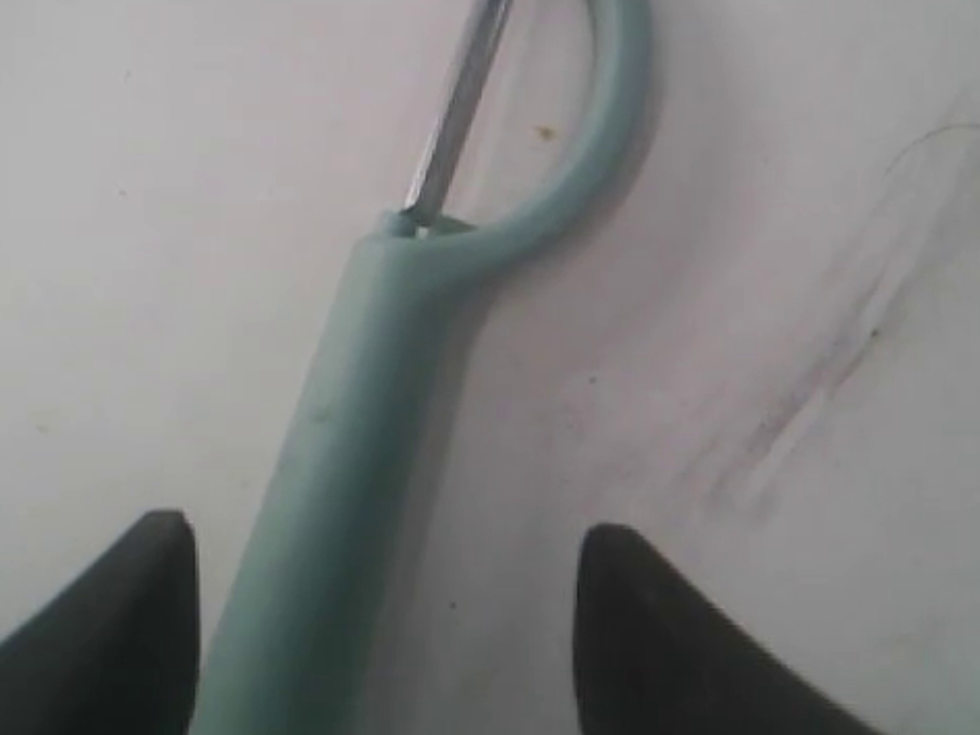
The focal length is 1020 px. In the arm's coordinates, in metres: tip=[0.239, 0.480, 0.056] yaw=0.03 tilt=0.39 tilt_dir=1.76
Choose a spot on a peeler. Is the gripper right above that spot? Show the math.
Peeler: pixel (345, 497)
Going straight down, the gripper lands at: (396, 543)
Error right in the image ≈ -0.008 m
Error up in the image ≈ 0.007 m
Image right, in the arm's axes = (cos(yaw), sin(yaw)) = (cos(0.03), sin(0.03)) = (1.000, 0.030)
Image up, in the arm's axes = (-sin(yaw), cos(yaw)) = (-0.030, 1.000)
Move = error right · image right + error up · image up = -0.008 · (1.000, 0.030) + 0.007 · (-0.030, 1.000) = (-0.008, 0.007) m
Target = tip + move = (0.239, 0.480) + (-0.008, 0.007) = (0.231, 0.487) m
Length of the move = √((-0.008)² + 0.007²) = 0.011 m
Lined up (within 0.02 m)? 0.011 < 0.02, so yes
